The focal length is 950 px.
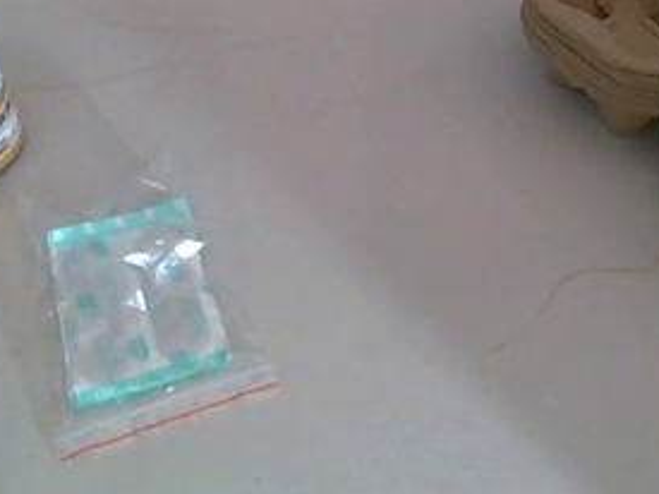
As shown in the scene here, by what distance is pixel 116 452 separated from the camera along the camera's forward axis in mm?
389

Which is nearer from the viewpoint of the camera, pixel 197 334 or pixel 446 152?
pixel 197 334

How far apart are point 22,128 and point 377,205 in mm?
186

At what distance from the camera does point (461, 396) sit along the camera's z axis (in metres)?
0.399

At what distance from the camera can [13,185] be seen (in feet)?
1.523

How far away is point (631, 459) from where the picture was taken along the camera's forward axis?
1.253 feet

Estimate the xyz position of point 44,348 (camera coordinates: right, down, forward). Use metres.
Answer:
(-0.120, 0.042, 0.414)

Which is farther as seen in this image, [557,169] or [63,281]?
[557,169]

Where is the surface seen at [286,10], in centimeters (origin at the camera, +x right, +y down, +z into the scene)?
(-2.4, -13.6, 53.4)

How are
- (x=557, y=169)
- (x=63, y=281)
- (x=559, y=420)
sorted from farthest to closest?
(x=557, y=169)
(x=63, y=281)
(x=559, y=420)

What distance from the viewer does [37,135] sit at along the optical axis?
0.484 m

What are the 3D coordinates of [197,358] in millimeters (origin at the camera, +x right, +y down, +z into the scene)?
(-55, 46, 408)

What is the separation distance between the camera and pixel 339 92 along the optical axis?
1.632ft

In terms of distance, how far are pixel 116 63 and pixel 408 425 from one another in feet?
0.842

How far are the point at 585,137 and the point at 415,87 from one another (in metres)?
0.094

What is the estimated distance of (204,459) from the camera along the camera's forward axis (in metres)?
0.387

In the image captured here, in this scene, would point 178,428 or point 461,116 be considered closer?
point 178,428

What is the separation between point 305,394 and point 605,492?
0.126m

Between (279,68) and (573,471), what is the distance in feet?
0.847

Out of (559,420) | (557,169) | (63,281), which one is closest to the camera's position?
(559,420)

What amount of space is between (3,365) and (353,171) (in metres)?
0.181

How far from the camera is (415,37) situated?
0.521m

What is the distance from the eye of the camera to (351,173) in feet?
1.531
